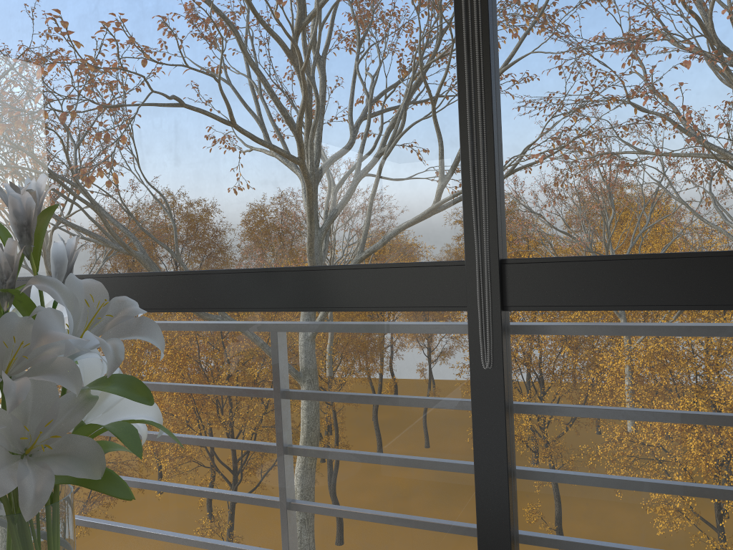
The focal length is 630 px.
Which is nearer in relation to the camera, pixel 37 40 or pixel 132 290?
pixel 132 290

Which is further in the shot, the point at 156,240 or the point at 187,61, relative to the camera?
the point at 156,240

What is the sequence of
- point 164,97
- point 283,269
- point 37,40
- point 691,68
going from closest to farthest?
point 283,269 → point 691,68 → point 164,97 → point 37,40

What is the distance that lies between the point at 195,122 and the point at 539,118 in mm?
1840

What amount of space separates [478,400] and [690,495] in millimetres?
3298

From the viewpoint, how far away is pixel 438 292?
3.90 ft

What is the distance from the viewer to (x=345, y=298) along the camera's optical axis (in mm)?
1270

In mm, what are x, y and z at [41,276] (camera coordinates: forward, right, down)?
(951, -486, 12)

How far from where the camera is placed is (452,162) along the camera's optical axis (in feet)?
10.1

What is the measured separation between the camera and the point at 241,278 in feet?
4.49

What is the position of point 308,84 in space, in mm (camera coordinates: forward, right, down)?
(13108, -1205, -3808)

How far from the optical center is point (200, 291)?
1417 millimetres

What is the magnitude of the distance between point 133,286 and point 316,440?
13.0 metres

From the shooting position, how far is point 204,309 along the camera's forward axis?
1418mm

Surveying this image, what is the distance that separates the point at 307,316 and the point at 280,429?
28.8 feet

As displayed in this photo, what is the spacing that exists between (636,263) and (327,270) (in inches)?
22.6

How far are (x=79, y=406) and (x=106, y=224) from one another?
1241cm

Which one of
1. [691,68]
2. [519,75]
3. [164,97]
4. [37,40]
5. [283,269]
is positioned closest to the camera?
[283,269]

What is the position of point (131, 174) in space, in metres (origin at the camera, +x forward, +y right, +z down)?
(3.58, -1.33, -0.53)

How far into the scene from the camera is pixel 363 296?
49.3 inches

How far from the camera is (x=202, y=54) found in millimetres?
3504

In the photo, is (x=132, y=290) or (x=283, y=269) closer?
(x=283, y=269)

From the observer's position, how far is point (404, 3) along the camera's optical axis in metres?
3.17
